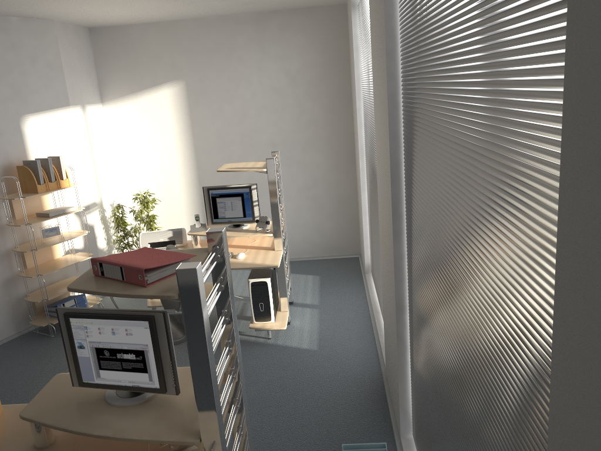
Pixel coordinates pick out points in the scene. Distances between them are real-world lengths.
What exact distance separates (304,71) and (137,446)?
479 centimetres

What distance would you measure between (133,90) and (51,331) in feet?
9.50

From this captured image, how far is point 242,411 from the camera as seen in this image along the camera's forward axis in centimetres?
244

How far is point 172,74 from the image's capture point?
242 inches

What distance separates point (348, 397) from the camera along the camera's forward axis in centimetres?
366

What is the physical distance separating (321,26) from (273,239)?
103 inches

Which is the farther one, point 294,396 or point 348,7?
point 348,7

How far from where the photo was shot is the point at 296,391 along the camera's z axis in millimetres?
3785

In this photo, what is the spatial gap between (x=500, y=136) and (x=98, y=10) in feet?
15.9

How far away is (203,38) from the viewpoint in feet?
19.7

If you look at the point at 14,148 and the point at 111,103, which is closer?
the point at 14,148

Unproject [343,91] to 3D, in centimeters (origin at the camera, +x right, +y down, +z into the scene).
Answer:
(51, -157, 610)

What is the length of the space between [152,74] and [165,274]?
189 inches

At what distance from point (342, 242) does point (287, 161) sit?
1234 mm

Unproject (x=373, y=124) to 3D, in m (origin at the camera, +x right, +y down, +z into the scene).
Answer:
(0.60, -0.83, 4.27)

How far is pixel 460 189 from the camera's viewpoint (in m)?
1.54

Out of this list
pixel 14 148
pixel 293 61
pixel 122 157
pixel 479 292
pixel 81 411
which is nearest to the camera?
pixel 479 292

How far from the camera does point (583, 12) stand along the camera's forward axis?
0.61 metres

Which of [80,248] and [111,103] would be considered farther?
[111,103]

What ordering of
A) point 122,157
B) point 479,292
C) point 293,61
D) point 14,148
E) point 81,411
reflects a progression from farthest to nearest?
point 122,157 > point 293,61 > point 14,148 > point 81,411 > point 479,292

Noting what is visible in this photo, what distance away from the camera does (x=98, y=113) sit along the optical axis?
6.15m

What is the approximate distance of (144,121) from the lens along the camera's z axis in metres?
6.30

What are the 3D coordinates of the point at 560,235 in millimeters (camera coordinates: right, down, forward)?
(358, 13, 716)
